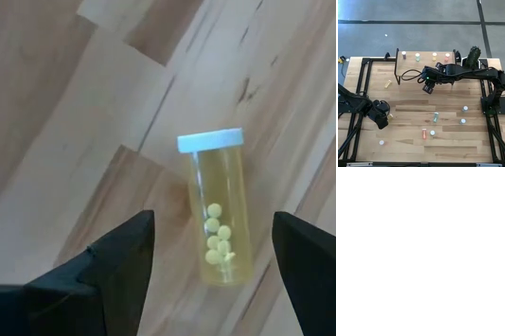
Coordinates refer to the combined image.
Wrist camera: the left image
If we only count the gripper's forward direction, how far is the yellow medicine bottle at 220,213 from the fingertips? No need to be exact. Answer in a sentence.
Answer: The fingertips would draw level with the yellow medicine bottle at 220,213 after a forward move of 3 centimetres.
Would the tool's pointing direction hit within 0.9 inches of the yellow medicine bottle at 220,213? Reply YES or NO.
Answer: YES
